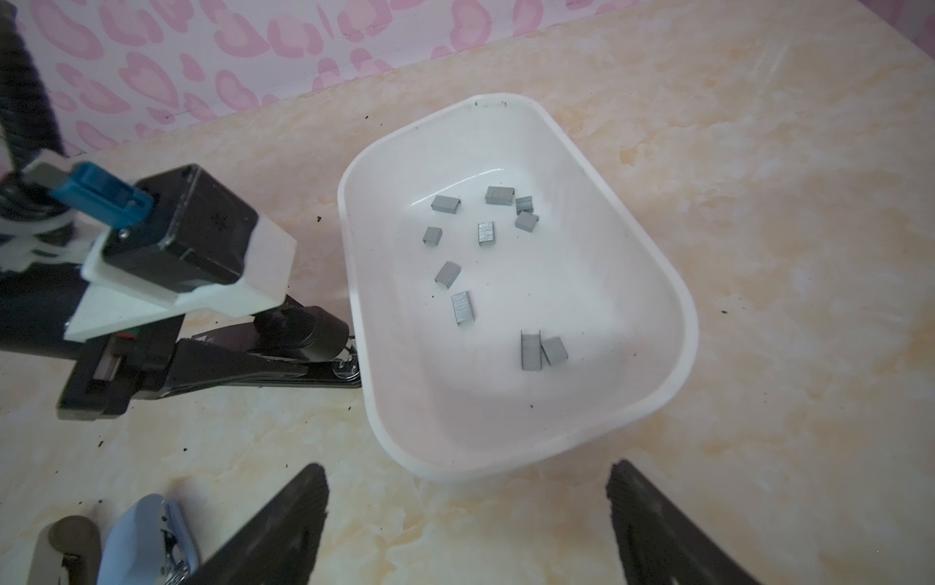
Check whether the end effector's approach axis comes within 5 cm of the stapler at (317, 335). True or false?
False.
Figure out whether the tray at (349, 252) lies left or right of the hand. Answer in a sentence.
In the photo, the tray at (349, 252) is found to the left of the gripper.
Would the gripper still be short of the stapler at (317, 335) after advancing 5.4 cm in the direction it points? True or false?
True.
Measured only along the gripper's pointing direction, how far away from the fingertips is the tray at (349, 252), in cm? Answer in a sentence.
To be level with the tray at (349, 252), the gripper must still advance 13.8 cm.
